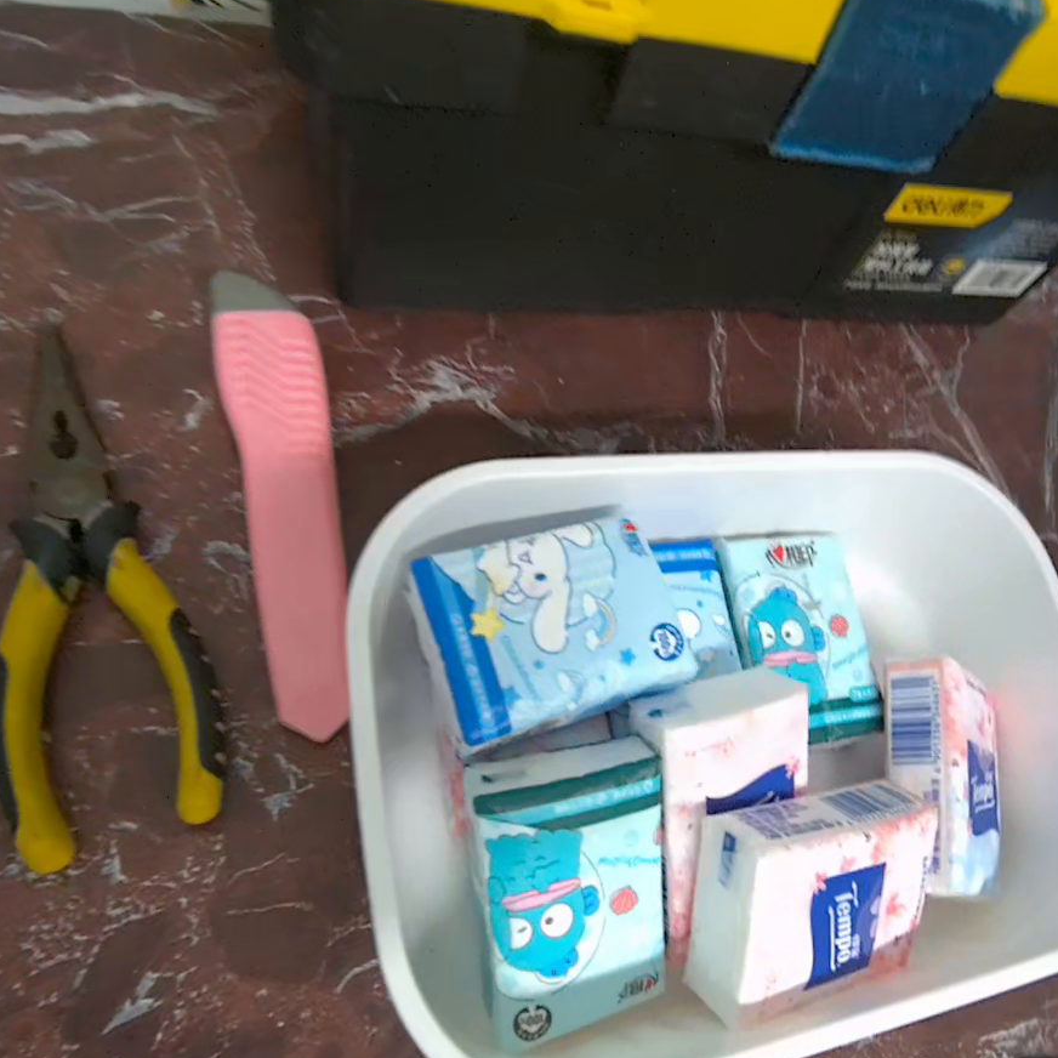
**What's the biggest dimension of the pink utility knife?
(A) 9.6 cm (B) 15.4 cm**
B

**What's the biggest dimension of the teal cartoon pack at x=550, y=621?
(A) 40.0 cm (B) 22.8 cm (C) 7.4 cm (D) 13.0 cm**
C

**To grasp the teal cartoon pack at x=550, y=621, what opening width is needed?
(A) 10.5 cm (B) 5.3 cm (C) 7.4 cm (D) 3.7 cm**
B

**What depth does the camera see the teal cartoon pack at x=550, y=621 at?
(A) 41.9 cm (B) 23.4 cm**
B

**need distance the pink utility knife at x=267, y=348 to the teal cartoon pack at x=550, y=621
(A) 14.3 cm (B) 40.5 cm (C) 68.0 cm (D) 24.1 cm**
A

